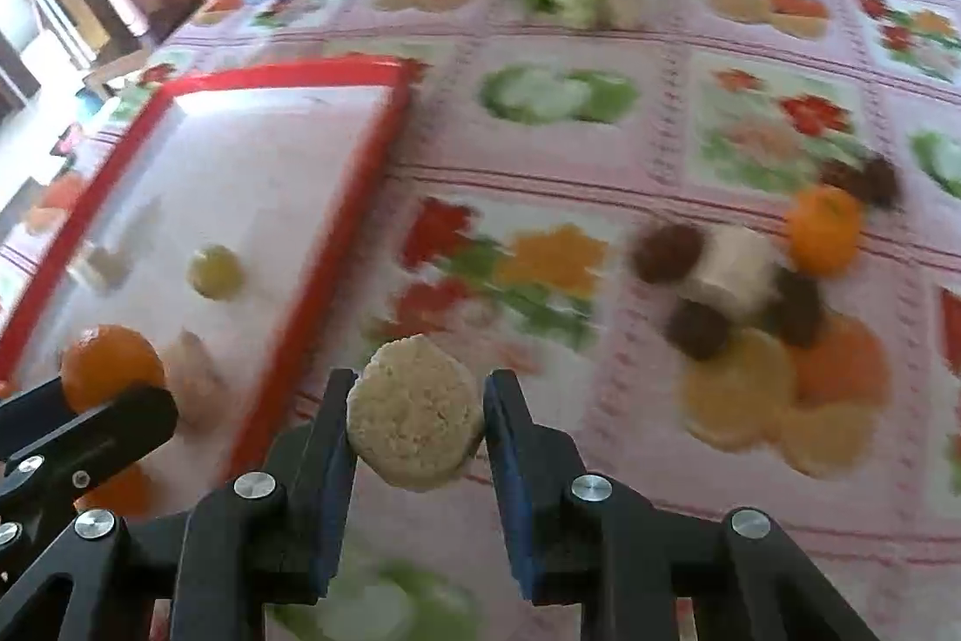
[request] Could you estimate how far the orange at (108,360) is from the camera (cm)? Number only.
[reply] 13.3
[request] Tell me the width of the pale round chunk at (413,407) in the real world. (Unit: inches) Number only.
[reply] 1.0
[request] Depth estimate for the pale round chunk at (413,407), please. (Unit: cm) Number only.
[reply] 10.0
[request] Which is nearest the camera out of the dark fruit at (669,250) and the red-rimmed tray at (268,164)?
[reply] dark fruit
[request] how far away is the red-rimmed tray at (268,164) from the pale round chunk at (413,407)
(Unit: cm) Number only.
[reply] 22.5
